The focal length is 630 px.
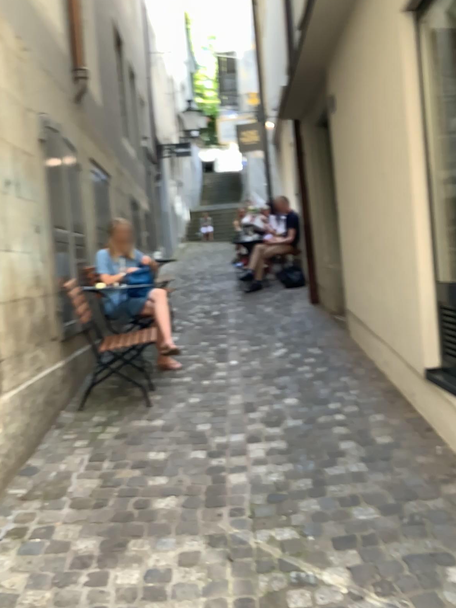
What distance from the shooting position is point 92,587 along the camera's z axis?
2227mm

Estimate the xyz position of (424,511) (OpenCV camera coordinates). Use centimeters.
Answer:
(78, 83, 251)

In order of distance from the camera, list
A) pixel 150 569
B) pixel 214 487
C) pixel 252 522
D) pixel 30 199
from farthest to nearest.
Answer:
pixel 30 199
pixel 214 487
pixel 252 522
pixel 150 569

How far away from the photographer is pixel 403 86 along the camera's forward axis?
3.30 metres

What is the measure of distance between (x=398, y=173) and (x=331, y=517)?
1.95 metres

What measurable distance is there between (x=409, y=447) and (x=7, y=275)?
89.6 inches

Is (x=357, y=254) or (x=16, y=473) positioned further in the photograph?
(x=357, y=254)

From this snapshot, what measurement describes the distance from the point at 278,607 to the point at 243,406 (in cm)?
205

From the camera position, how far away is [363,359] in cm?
483

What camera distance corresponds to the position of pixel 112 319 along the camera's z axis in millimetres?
4925

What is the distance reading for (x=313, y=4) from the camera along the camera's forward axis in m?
4.40

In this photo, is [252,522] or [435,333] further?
[435,333]

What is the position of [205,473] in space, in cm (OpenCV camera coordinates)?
(-11, 83, 310)

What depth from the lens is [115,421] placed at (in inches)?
155

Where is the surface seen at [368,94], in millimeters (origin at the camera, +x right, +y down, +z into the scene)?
(896, -1330, 3947)

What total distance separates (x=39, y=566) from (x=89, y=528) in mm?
289

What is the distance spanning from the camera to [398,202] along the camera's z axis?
361cm

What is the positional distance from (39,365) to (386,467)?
6.96 ft

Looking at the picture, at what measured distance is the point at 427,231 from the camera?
3.28 m

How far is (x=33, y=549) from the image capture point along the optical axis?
8.14ft

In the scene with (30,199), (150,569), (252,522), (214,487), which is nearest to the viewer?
(150,569)

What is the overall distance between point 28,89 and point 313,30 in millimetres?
2223

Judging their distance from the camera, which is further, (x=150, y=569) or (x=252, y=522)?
(x=252, y=522)
